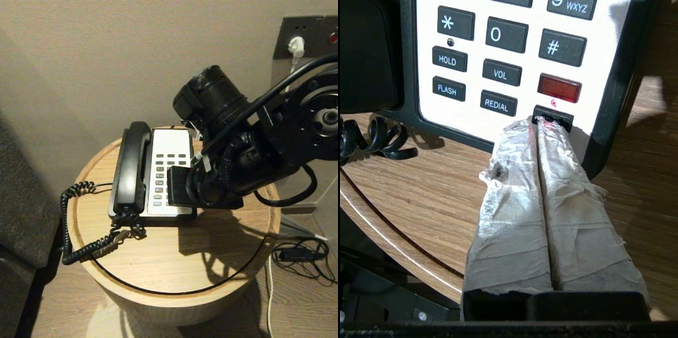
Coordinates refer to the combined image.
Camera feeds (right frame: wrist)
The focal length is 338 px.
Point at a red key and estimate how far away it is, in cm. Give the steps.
Position in the image: (558, 88)
Edges: (539, 82), (579, 94)
Size in the image = sqrt((579 - 539)^2 + (94 - 82)^2) = 42 px
Real size ≈ 1.4 cm
Depth = focal length * real size / size in the image = 338 * 1.4 / 42 = 11.3 cm
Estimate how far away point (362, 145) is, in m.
0.148
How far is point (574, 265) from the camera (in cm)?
7.7
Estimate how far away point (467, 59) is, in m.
0.117
